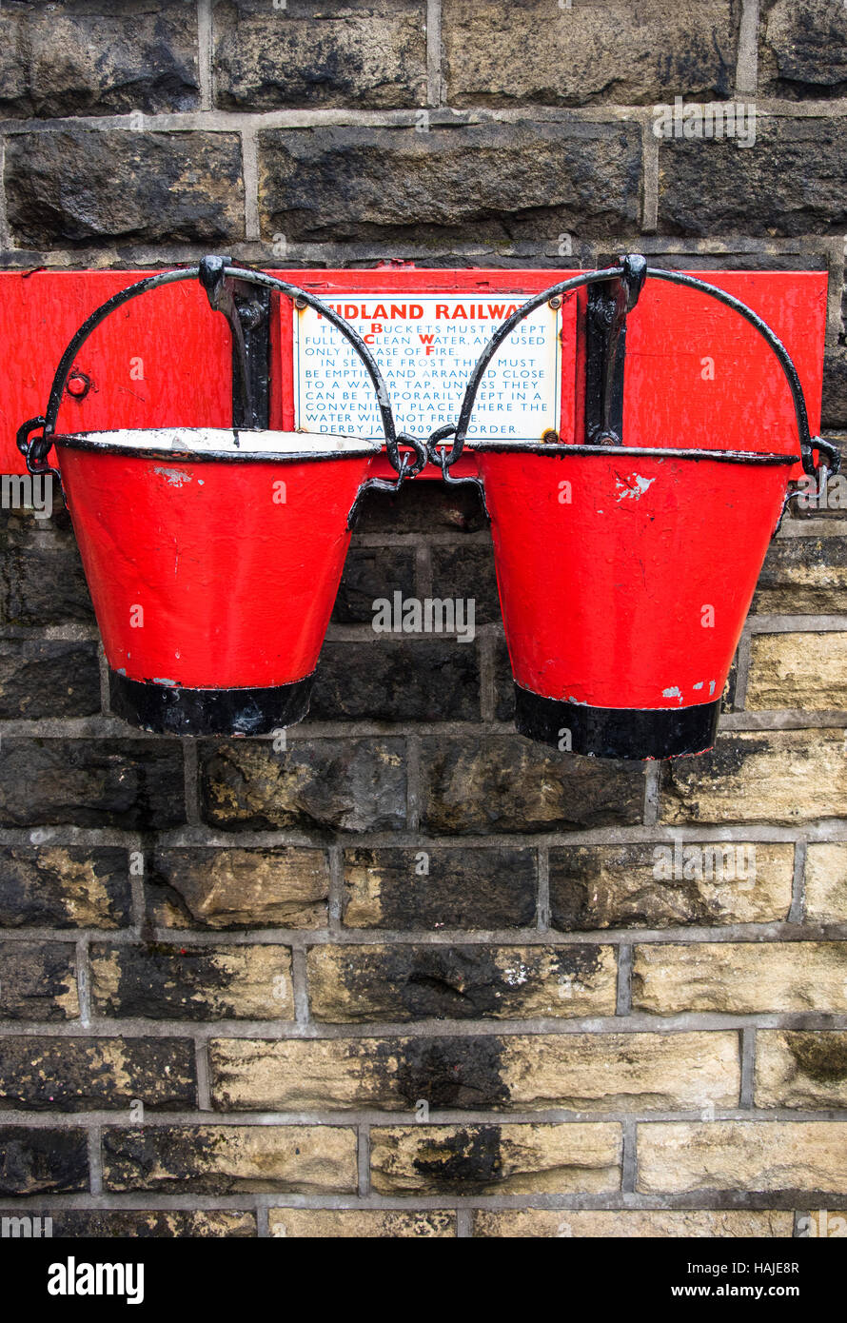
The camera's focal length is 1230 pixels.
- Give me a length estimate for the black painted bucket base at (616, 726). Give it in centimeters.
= 17.1
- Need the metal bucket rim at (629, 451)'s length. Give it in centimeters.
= 27.2
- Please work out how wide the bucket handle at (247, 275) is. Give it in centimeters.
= 28.8
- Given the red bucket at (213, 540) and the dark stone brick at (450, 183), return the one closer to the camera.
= red bucket
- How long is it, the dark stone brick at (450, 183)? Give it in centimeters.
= 40.2
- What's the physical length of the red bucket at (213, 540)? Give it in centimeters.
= 39.9
